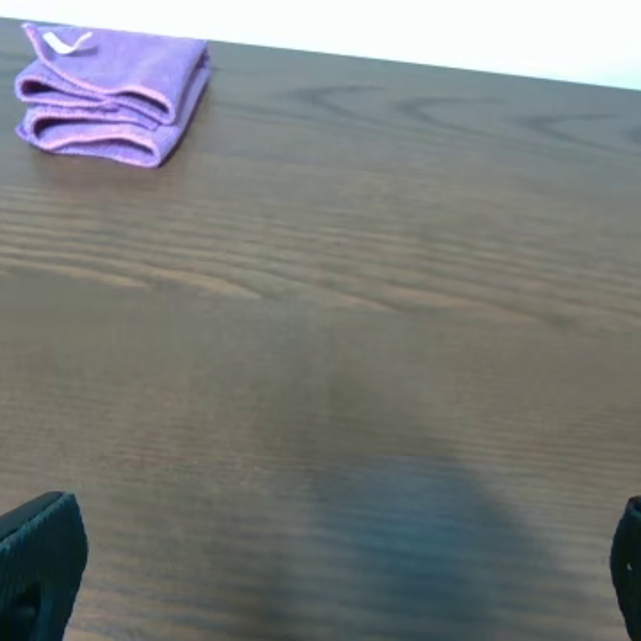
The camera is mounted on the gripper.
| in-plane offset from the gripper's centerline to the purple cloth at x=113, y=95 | Left: 0.153 meters, up: 0.040 meters. |
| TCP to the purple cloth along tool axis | 0.334 meters. |
